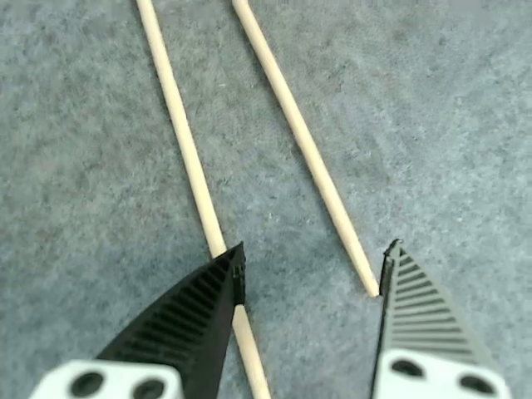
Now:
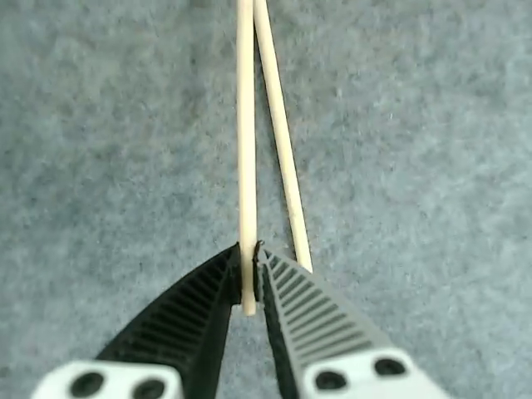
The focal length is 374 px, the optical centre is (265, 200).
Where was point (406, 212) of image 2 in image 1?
[311, 317]
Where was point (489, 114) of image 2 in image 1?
[374, 192]
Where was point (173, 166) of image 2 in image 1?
[34, 319]
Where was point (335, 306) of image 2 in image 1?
on the gripper
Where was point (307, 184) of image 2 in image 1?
hidden
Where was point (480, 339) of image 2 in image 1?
out of view
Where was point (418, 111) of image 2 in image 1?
[298, 205]
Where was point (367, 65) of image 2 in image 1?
[234, 169]
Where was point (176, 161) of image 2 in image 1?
[37, 313]
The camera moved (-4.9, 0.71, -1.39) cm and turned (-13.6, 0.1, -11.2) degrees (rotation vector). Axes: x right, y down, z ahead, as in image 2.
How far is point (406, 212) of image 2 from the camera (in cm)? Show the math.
In image 1: (311, 317)
Lens distortion: small
With the camera's turn undone = (311, 317) rotated by (13.6, -0.1, 11.2) degrees = (294, 231)
Disparity in x = 294 - 406 = -112 px
Pixels from centre = 294 - 265 = 29 px
Depth = (focal length · move right - pixels from centre · move ahead) / disparity = (374 · (-4.9) - 29 · (-1.39)) / (-112) = (-1832.6 - (-40.31)) / (-112) = -1792.29 / (-112) = 16.0 cm
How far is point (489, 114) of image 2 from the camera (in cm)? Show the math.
In image 1: (374, 192)
Lens distortion: small
With the camera's turn undone = (374, 192) rotated by (13.6, -0.1, 11.2) degrees = (385, 124)
Disparity in x = 385 - 489 = -104 px
Pixels from centre = 385 - 265 = 120 px
Depth = (focal length · move right - pixels from centre · move ahead) / disparity = (374 · (-4.9) - 120 · (-1.39)) / (-104) = (-1832.6 - (-166.8)) / (-104) = -1665.8 / (-104) = 16.0 cm
